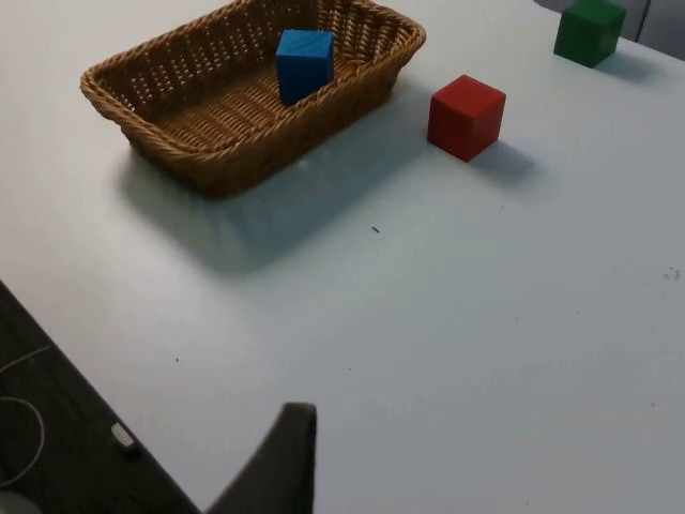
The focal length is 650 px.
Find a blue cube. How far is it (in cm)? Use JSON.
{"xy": [305, 50], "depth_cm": 62.4}
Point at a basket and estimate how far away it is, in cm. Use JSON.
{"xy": [194, 99], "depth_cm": 67.5}
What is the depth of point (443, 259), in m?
0.527
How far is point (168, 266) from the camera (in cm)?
52.9
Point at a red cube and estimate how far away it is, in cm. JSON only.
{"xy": [467, 109], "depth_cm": 58.0}
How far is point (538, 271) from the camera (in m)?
0.516
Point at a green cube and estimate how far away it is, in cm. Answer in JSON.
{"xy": [591, 26], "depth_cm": 68.3}
